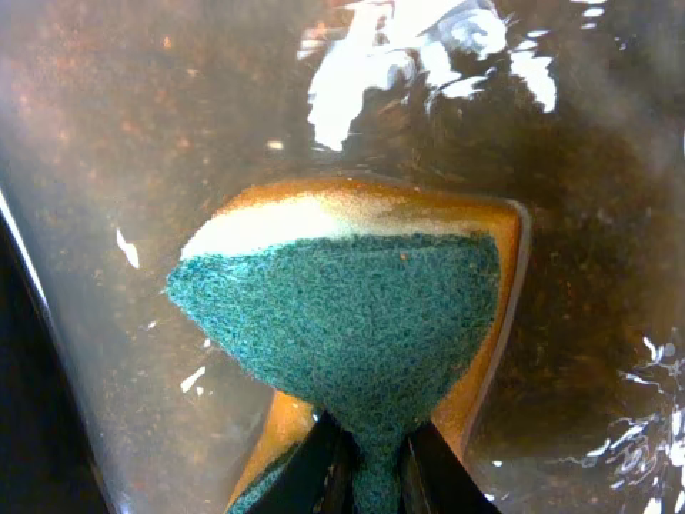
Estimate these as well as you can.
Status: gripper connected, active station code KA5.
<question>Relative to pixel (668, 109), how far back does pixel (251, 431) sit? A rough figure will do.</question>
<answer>4 cm</answer>
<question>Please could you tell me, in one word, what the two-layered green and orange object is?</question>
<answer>Sponge</answer>
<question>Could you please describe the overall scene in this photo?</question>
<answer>A dark gripper at the bottom edge is pinching a sponge that has a green scouring side and an orange-yellow side. It is over a wet, shiny brownish surface with bright reflections and small specks.</answer>
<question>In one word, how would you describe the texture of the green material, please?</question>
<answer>Fibrous</answer>
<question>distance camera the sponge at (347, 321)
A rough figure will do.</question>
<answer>8 cm</answer>
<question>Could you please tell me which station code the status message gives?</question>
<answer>The active station code is KA5.</answer>
